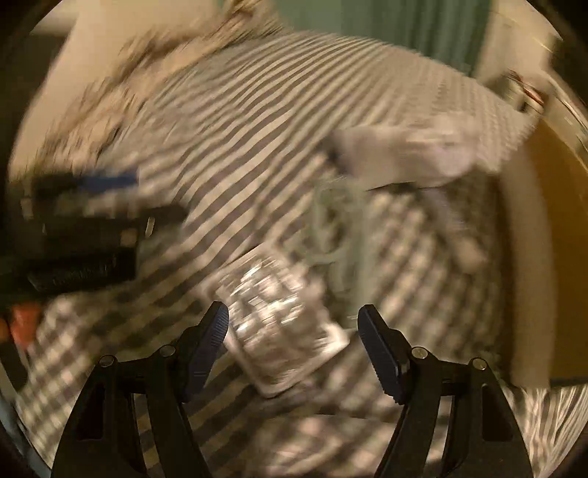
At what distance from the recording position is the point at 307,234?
176 mm

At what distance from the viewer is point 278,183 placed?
0.200 meters

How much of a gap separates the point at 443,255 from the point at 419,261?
24 millimetres

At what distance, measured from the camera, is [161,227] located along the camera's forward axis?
180mm

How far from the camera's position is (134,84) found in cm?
29.2

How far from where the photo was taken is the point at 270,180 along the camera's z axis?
201mm

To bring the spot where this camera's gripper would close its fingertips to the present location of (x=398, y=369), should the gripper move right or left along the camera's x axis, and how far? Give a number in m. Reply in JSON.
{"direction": "right", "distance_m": 0.037}

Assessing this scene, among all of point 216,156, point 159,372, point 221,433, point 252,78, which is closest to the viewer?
point 159,372

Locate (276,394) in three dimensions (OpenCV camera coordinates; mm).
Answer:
(-11, 98, 126)

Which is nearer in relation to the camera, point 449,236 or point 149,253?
point 449,236

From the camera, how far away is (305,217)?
0.183 metres

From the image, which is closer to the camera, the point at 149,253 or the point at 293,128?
the point at 149,253

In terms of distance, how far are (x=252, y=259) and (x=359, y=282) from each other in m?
0.079

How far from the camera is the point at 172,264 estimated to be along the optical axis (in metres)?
0.168

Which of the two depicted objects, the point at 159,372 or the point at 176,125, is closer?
the point at 159,372

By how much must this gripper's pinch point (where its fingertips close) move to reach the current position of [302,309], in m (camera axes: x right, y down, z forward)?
(0.006, 0.007, 0.020)

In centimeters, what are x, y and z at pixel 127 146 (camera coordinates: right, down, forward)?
(-23.0, -13.8, 23.1)

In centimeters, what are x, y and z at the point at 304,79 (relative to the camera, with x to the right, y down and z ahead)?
(1.7, -24.5, 26.9)

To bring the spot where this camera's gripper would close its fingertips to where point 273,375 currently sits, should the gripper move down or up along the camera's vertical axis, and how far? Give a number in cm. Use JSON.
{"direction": "down", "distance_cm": 4.9}

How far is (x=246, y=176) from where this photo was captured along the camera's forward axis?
0.202m

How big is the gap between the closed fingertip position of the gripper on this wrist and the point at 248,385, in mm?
65

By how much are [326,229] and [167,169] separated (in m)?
0.173

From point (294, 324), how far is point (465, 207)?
7.51 inches

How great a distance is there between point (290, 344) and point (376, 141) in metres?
0.169

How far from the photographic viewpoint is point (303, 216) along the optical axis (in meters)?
0.184

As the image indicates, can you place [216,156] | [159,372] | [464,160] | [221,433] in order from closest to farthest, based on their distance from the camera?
[159,372]
[221,433]
[464,160]
[216,156]

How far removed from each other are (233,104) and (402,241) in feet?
0.858
